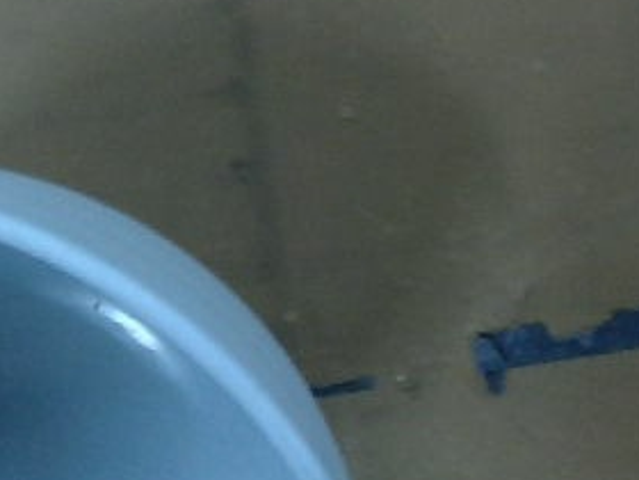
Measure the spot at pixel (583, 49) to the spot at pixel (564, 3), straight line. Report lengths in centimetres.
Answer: 1.1 centimeters.
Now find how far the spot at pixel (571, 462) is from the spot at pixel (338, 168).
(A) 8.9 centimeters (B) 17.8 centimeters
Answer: (A)
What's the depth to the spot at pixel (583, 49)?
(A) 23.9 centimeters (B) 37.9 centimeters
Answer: (A)
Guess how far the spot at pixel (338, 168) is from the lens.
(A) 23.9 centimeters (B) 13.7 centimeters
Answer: (A)
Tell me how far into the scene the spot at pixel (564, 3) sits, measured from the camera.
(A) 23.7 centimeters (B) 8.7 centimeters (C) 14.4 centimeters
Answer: (A)
